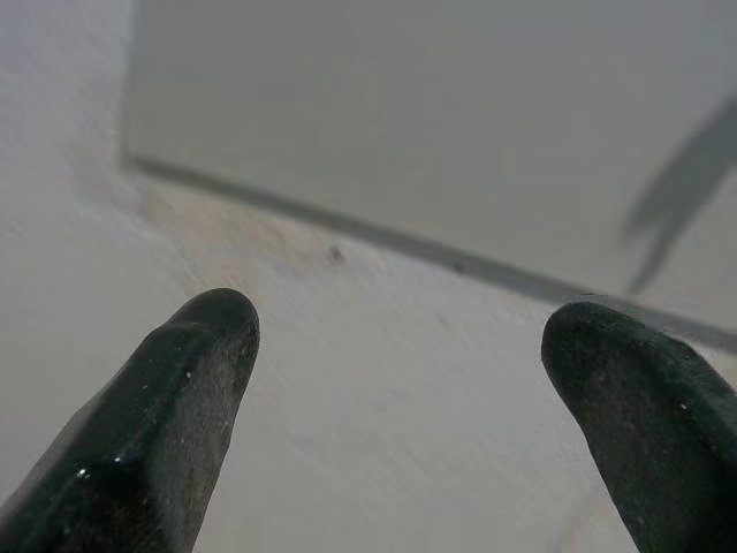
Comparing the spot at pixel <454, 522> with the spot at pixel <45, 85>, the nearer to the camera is the spot at pixel <45, 85>.
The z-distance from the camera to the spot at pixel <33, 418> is 249 millimeters.
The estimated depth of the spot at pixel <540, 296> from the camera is 212 millimeters.
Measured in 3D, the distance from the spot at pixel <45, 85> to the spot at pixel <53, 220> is 56 millimeters.
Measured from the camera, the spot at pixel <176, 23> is 167 millimeters away.
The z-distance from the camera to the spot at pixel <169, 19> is 167 millimeters.
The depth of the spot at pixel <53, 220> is 201 millimeters.
